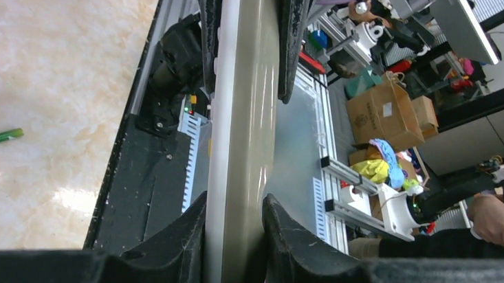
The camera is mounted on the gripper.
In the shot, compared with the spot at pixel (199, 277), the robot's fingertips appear higher.
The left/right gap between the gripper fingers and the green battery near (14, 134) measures 265 mm to the left.
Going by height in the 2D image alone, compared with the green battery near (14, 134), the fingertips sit lower.
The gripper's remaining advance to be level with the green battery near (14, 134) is 169 mm.
